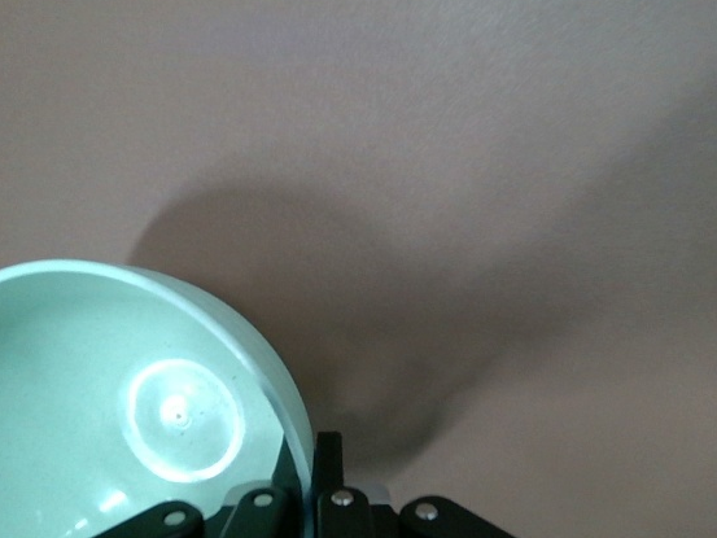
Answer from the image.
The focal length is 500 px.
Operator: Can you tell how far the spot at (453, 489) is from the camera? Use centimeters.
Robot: 18.7 centimeters.
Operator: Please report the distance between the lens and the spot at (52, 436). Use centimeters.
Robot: Roughly 16.2 centimeters from the viewpoint.
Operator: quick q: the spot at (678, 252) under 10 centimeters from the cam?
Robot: No.
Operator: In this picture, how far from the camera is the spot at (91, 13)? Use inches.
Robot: Depth: 6.9 inches.
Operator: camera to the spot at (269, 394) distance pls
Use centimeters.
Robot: 11.8 centimeters or so.
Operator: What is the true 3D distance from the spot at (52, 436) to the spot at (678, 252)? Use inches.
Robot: 8.3 inches
